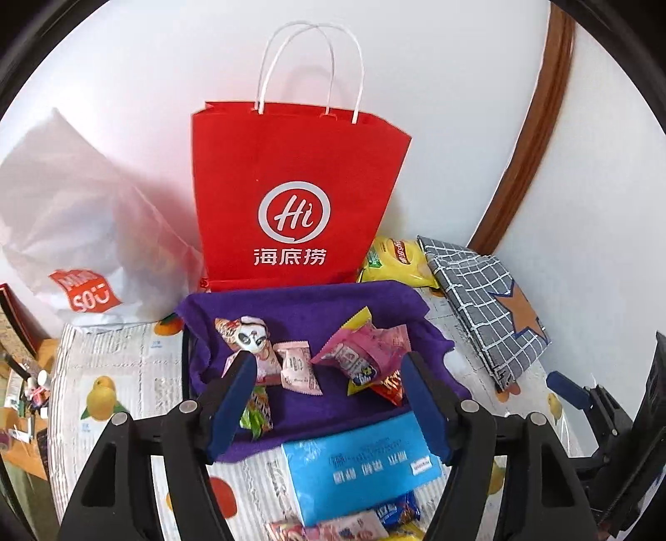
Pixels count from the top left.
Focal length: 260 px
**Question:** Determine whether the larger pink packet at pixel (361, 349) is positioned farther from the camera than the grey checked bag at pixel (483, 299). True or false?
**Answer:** false

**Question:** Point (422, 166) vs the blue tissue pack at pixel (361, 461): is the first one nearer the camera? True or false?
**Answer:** false

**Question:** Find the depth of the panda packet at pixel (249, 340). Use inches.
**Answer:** About 10.4 inches.

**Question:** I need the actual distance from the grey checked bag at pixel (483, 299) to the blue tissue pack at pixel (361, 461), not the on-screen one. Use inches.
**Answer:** Approximately 16.9 inches.

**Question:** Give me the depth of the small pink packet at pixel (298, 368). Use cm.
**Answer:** I'd say 29.3 centimeters.

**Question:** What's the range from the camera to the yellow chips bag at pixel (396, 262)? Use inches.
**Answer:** Maybe 17.5 inches.

